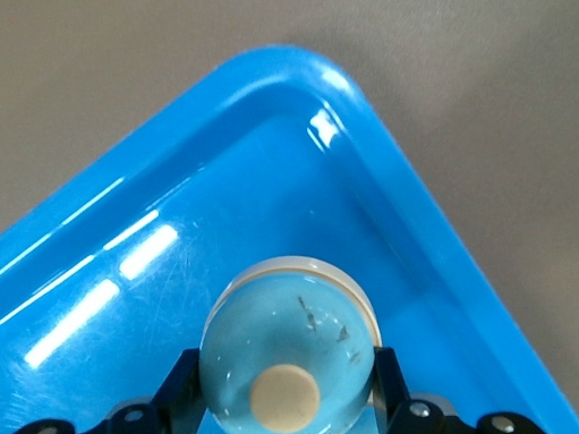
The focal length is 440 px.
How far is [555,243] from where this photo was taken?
0.197 meters

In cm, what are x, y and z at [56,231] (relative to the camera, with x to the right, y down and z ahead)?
(-9.1, 0.6, 17.7)

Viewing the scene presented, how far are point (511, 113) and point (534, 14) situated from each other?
0.042m

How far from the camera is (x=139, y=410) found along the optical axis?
0.117m

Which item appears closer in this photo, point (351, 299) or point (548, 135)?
point (351, 299)

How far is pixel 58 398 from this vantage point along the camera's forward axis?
0.228 meters

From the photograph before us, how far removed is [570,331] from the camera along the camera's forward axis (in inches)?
8.10

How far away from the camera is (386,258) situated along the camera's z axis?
200 millimetres

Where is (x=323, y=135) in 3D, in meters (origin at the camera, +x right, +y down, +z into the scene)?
(0.015, -0.034, 0.184)

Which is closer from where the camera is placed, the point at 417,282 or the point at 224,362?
the point at 224,362

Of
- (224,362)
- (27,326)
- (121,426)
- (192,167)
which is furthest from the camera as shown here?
(27,326)

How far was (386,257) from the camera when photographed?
200 millimetres

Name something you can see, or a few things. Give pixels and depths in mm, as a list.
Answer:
- blue bell [284, 372]: 126 mm

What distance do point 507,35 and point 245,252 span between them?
15.0cm

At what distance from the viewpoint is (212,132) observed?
17.5cm

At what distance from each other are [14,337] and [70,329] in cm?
2.9

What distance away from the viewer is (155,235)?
0.678ft

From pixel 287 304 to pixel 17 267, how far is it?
12.1 centimetres
